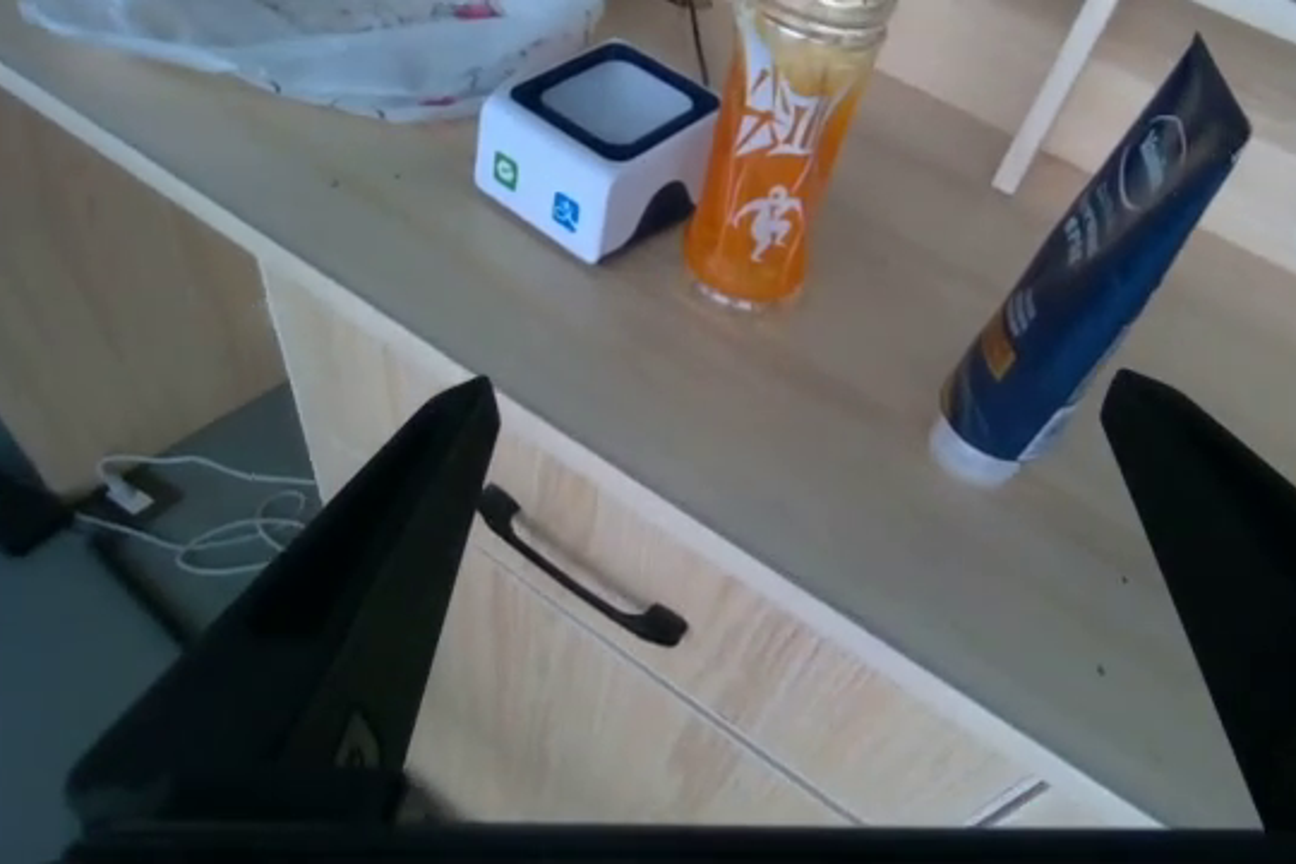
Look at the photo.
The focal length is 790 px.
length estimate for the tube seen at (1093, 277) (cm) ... 20
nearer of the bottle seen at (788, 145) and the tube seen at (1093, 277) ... tube
